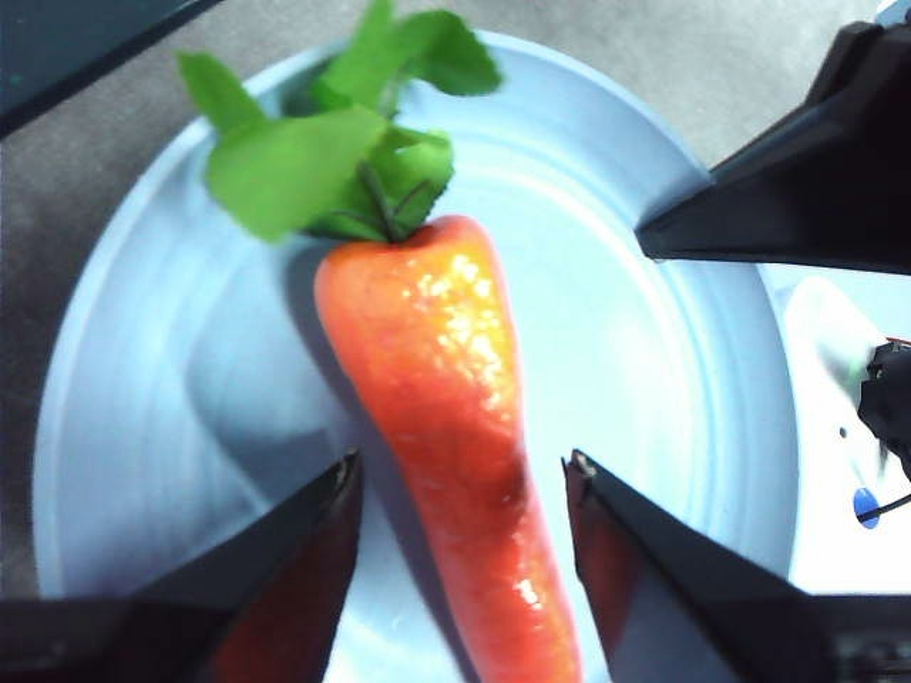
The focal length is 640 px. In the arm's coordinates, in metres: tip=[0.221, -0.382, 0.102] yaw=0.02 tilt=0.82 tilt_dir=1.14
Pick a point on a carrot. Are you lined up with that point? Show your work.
Carrot: at (449, 414)
Where the gripper would land if lowered vertically: (425, 488)
Offset right in the picture ≈ 0.001 m
Offset up in the picture ≈ 0.015 m
Picture right, in the arm's axes = (cos(yaw), sin(yaw)) = (cos(0.02), sin(0.02)) = (1.000, 0.020)
Picture up, in the arm's axes = (-sin(yaw), cos(yaw)) = (-0.020, 1.000)
Move = offset right * picture right + offset up * picture up = 0.001 * (1.000, 0.020) + 0.015 * (-0.020, 1.000) = (0.001, 0.015) m
Target = tip + move = (0.221, -0.382) + (0.001, 0.015) = (0.222, -0.367) m
Length of the move = sqrt(0.001^2 + 0.015^2) = 0.015 m
Lined up (within 0.02 m)? 0.015 < 0.02, so yes
